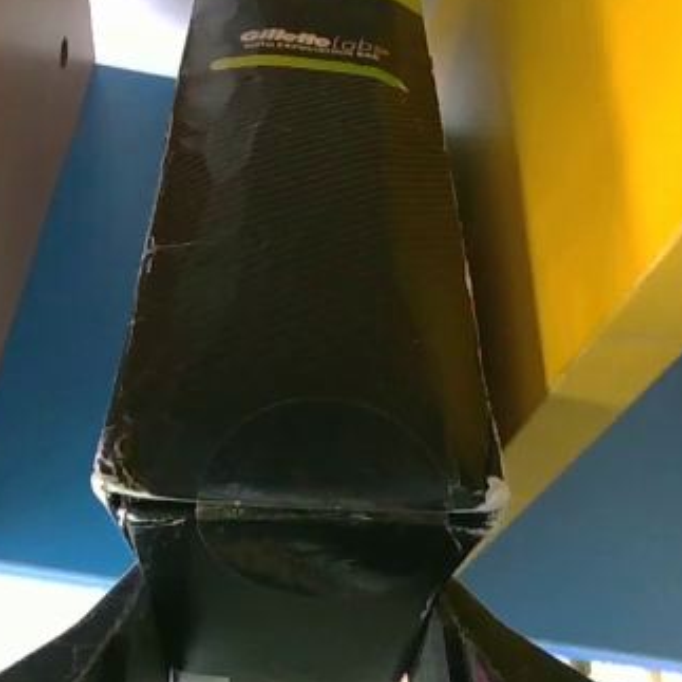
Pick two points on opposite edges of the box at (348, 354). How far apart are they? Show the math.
Physical size ≈ 4.7 cm
Endpoints: (125, 354), (478, 354)
Size in pixels = 478 - 125 = 353 px
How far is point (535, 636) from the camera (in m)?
0.240
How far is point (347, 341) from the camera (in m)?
0.109
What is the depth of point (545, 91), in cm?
13.0
